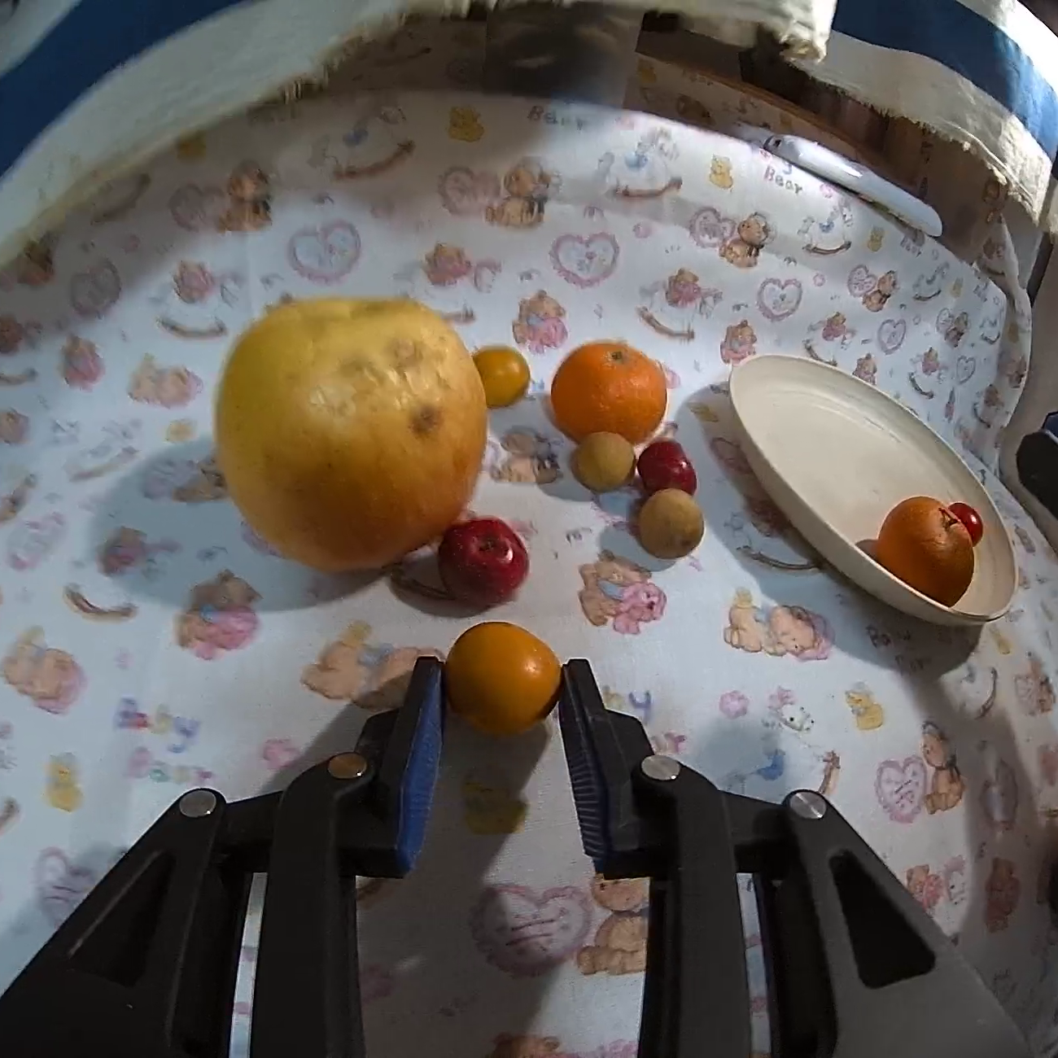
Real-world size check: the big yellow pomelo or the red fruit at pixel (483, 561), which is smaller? The red fruit.
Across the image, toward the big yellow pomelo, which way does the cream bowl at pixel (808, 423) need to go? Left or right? Left.
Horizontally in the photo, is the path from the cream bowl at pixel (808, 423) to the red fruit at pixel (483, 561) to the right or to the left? Left.
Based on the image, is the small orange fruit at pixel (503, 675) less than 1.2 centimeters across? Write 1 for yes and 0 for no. 0
